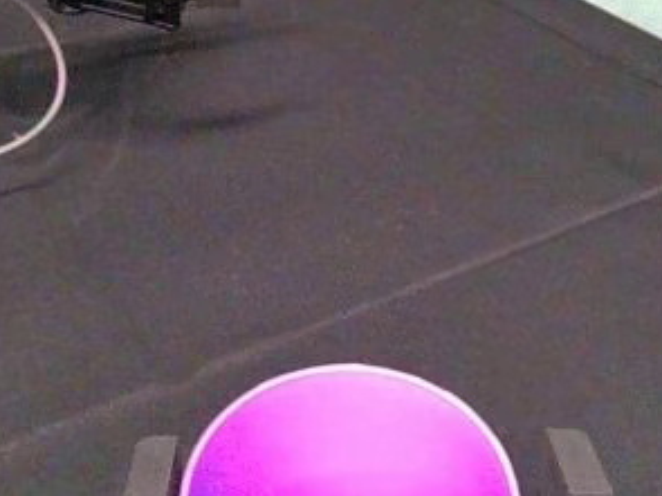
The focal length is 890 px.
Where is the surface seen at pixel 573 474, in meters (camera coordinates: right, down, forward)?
(0.041, 0.038, 0.155)

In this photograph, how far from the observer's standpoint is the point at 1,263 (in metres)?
0.345

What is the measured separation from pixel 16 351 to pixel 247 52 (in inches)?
9.63

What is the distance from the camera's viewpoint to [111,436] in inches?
10.99

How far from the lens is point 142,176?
1.294ft

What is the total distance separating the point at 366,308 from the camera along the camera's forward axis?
12.90 inches

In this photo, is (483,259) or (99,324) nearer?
(99,324)

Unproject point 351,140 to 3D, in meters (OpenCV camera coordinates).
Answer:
(0.009, -0.052, 0.419)

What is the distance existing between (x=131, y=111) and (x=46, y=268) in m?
0.125

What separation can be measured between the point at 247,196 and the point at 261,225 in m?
0.022

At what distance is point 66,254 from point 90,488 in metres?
0.114

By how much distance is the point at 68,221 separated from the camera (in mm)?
366

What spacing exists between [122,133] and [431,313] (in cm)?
18.6

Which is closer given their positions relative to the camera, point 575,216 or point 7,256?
point 7,256

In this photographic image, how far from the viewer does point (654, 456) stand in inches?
10.84

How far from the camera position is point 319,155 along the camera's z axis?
0.407 m

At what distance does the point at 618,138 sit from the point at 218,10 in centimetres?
25.6

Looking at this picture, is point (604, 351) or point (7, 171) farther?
point (7, 171)

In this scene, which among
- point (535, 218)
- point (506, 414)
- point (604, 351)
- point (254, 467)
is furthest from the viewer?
point (535, 218)

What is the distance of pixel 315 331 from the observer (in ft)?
1.040

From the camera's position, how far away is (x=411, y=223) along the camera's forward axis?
0.367 meters

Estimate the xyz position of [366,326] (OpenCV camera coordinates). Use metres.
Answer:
(0.013, 0.027, 0.319)

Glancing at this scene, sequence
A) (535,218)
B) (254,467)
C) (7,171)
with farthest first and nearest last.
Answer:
(7,171), (535,218), (254,467)
